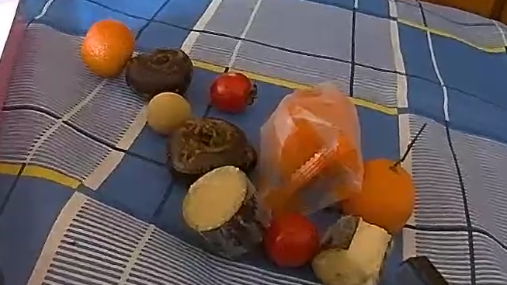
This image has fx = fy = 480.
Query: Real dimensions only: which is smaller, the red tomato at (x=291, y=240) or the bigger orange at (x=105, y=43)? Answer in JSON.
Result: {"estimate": "red tomato"}
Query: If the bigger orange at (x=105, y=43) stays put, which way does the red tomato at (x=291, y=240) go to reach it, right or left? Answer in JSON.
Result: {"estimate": "left"}
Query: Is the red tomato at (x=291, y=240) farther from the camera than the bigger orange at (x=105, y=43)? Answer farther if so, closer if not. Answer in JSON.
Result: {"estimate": "closer"}
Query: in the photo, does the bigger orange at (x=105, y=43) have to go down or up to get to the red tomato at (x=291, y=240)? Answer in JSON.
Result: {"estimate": "down"}
